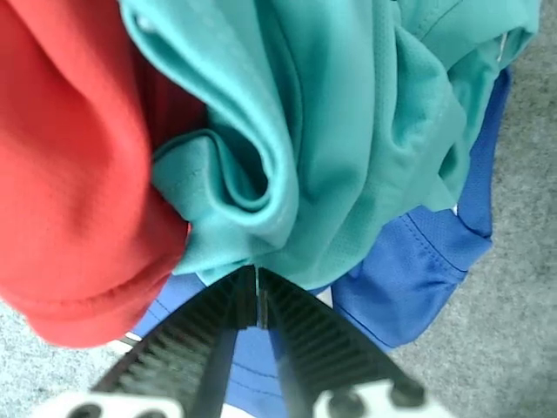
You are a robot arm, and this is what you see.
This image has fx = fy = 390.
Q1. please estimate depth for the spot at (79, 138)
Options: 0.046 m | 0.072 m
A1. 0.072 m

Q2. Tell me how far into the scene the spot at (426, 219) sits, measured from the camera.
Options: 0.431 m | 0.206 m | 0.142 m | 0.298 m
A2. 0.206 m

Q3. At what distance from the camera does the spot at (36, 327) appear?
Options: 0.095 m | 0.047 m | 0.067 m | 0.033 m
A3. 0.095 m

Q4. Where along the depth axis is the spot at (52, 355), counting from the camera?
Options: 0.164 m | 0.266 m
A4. 0.266 m

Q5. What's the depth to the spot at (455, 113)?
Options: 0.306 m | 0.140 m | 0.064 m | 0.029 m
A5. 0.140 m

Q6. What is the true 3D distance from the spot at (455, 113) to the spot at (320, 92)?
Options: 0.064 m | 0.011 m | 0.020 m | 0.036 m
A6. 0.064 m

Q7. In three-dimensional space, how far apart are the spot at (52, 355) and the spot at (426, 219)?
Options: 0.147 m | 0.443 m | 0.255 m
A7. 0.255 m

